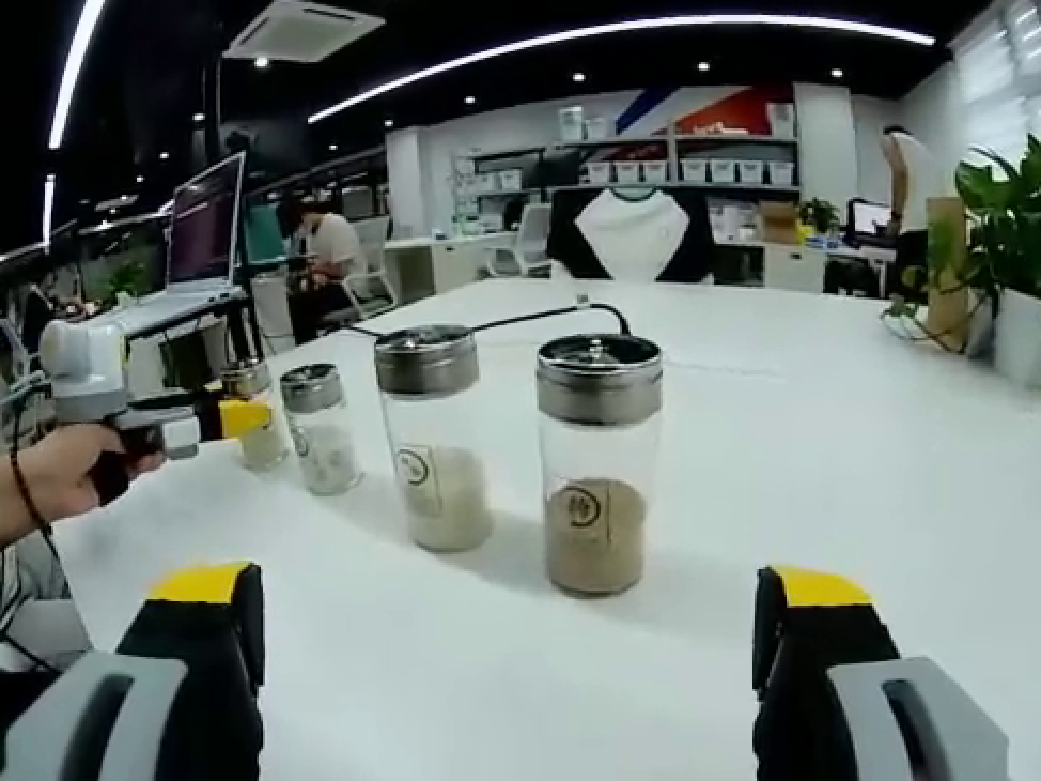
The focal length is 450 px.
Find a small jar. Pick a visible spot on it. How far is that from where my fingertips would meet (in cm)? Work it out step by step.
Where the fingertips would meet: pixel (545, 553), depth ≈ 12.8 cm
Small jar: pixel (595, 379), depth ≈ 16.7 cm
Ahead = object depth - fingertip depth = 16.7 - 12.8 = 3.9 cm
Right of the fingertips ≈ 2.1 cm
Down from the fingertips ≈ -5.2 cm
Total distance = sqrt(ahead^2 + right^2 + down^2) = sqrt(3.9^2 + 2.1^2 + (-5.2)^2) = 6.8 cm
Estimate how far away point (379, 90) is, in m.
4.041
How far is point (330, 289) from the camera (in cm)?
227.5
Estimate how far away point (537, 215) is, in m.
3.249
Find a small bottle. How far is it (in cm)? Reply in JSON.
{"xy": [311, 390], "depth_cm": 28.3}
